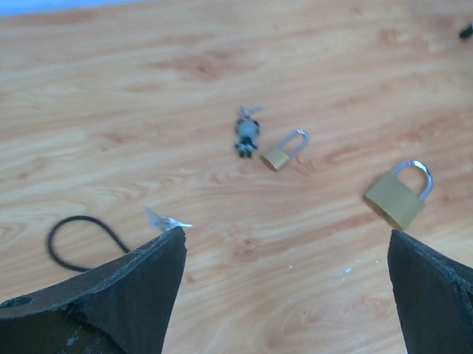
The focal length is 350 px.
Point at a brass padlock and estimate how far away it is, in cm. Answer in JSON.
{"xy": [391, 197], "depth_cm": 45.6}
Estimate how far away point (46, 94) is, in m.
0.463
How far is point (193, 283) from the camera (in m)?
0.397
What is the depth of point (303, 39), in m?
0.555
